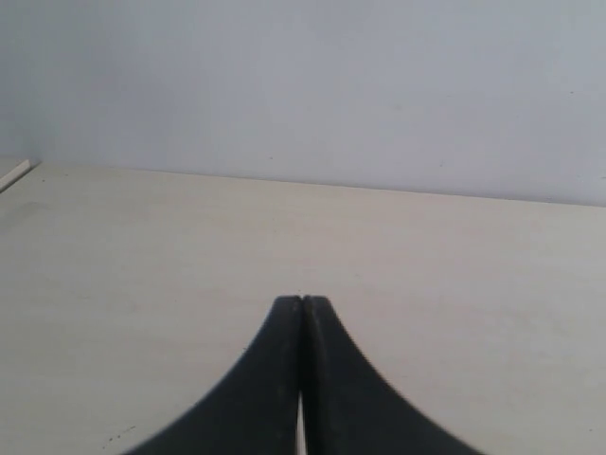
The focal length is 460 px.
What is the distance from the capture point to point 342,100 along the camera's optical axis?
646mm

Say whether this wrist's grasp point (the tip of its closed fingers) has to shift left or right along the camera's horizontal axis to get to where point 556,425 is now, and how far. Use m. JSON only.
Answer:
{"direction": "right", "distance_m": 0.190}

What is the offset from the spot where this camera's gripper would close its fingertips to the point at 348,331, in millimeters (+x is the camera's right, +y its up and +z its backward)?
(42, -82, -307)

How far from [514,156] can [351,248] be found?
12.23 inches

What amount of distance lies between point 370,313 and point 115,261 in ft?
0.886

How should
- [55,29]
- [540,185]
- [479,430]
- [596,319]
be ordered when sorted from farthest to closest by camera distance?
[540,185], [55,29], [596,319], [479,430]

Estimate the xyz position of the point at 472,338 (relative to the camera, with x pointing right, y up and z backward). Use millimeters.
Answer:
(157, -121, -430)

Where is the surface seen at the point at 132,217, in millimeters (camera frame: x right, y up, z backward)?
(-209, -14, -578)

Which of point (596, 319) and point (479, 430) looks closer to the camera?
point (479, 430)

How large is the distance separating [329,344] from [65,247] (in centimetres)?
49.4

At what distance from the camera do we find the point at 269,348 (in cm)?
8.8

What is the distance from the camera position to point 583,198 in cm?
72.1

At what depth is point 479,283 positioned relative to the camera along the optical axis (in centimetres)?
51.0

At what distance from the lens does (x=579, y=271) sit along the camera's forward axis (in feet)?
1.808

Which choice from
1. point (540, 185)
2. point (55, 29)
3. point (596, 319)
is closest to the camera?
point (596, 319)

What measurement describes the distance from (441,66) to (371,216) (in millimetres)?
218

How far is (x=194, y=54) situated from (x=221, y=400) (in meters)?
0.606

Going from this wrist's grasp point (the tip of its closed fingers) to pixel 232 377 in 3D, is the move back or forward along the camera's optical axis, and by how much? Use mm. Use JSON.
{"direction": "back", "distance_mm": 41}

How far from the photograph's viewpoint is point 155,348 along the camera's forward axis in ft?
1.281

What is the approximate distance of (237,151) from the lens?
0.689m

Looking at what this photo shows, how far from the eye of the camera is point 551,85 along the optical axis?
63.0 cm

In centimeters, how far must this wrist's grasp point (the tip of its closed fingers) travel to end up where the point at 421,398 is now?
28.7

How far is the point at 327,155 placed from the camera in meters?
0.690

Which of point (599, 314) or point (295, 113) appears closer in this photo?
point (599, 314)

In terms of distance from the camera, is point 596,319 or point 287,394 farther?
point 596,319

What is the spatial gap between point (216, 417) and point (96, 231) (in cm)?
52.8

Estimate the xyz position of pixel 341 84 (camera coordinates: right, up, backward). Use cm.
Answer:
(5.4, 16.5, -63.5)
